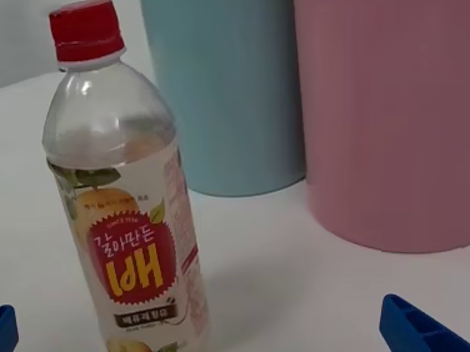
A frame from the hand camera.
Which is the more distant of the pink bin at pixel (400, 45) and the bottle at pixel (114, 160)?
pink bin

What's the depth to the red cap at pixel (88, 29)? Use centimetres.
21.4

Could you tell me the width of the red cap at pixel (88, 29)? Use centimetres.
2.9

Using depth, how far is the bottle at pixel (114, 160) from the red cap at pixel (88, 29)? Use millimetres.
59

